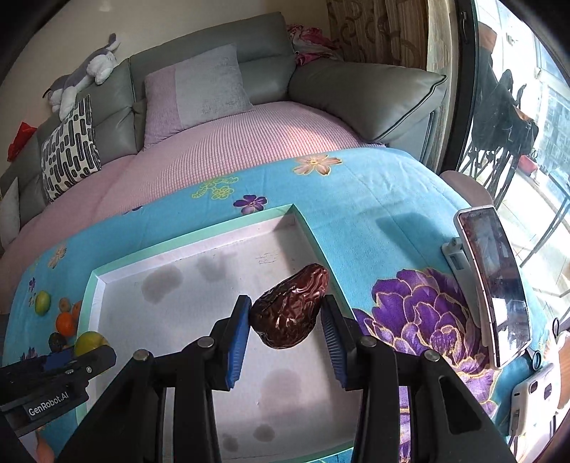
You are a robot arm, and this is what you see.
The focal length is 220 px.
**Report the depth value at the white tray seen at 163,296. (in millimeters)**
217

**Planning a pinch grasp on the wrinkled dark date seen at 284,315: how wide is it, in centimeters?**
3.1

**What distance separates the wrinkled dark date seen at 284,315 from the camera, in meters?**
0.106

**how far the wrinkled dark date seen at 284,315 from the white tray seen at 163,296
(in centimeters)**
17.8

